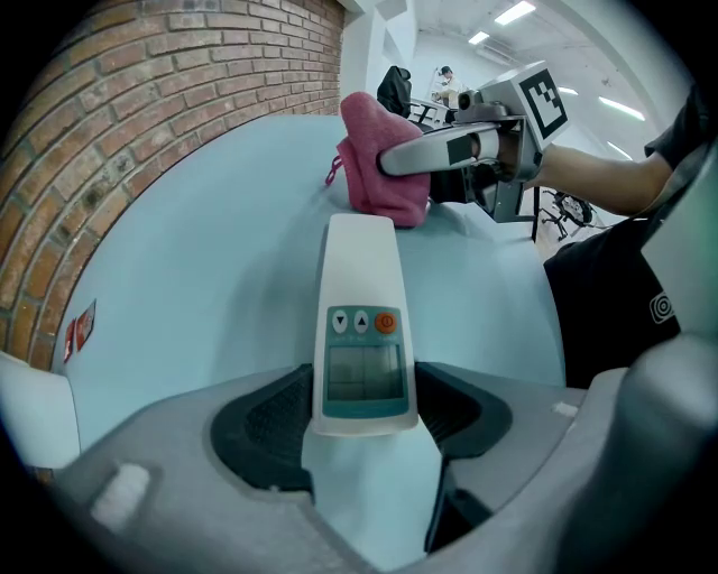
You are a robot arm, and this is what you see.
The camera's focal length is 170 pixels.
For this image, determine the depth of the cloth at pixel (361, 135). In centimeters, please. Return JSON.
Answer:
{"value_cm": 11.5}
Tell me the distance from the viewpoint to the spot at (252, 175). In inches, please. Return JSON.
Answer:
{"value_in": 7.8}
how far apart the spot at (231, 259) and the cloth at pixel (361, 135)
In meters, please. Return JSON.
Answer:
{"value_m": 0.156}
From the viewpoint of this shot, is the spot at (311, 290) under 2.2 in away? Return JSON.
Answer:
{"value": false}
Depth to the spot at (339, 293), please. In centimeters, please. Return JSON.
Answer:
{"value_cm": 10.9}
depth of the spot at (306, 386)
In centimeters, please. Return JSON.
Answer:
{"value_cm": 8.8}
